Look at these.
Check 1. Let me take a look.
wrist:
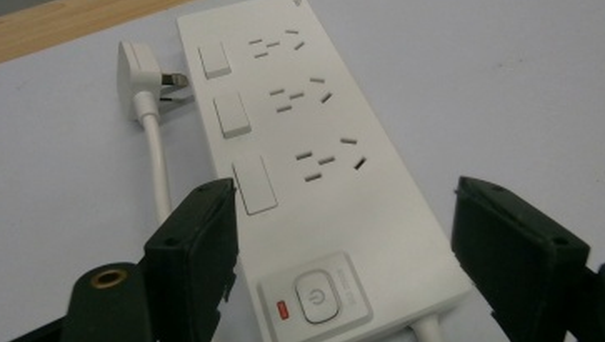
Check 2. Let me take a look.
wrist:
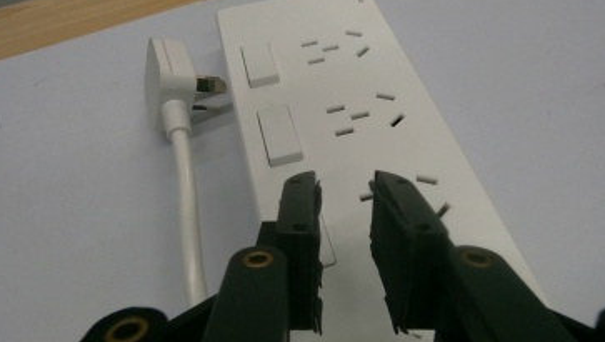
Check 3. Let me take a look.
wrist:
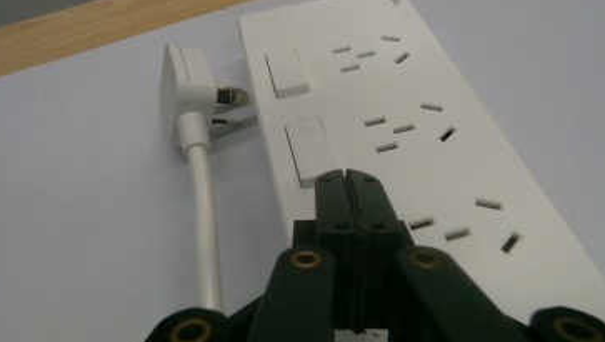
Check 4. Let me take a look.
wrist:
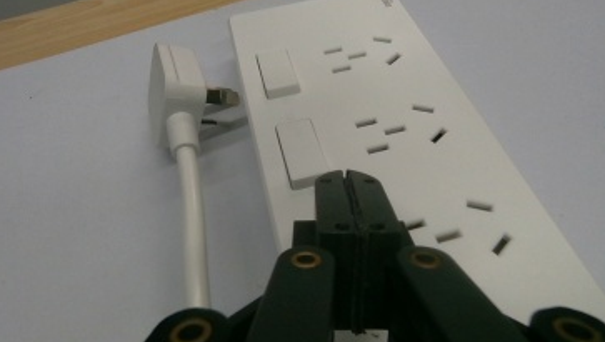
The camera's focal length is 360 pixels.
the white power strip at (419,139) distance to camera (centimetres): 13.2
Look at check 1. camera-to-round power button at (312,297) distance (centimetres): 13.6
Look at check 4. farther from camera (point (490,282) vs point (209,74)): point (209,74)
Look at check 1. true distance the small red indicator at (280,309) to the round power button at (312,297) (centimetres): 1.3
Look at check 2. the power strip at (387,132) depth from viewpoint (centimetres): 15.2
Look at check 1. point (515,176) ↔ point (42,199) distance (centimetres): 25.7
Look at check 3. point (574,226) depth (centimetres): 13.6
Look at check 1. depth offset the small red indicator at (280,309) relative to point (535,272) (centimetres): 6.5
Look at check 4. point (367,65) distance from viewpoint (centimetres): 15.6
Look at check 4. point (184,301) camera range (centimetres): 12.8
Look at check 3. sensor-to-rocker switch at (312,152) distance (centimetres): 13.1
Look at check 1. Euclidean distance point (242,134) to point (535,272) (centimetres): 14.2
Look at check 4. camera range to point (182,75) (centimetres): 14.5
